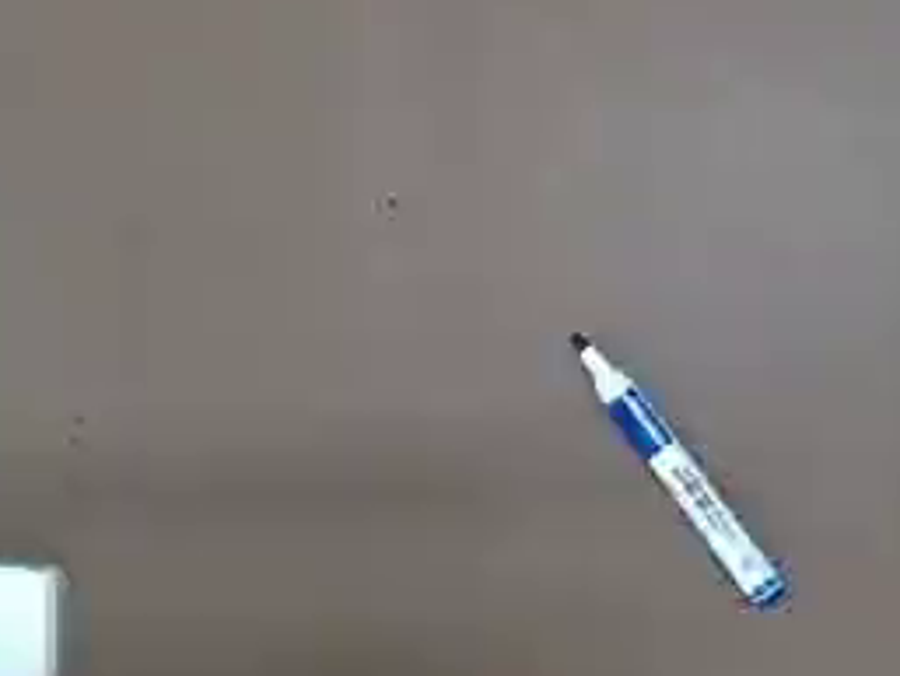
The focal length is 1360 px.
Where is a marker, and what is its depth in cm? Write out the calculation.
Pixel: (621, 397)
Endpoints: (575, 335), (776, 604)
Size in the image = sqrt((776 - 575)^2 + (604 - 335)^2) = 336 px
True size ≈ 13.8 cm
Depth = focal length * true size / size in the image = 1360 * 13.8 / 336 = 55.9 cm
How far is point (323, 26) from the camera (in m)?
0.53
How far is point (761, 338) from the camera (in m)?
0.55
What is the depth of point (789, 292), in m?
0.55
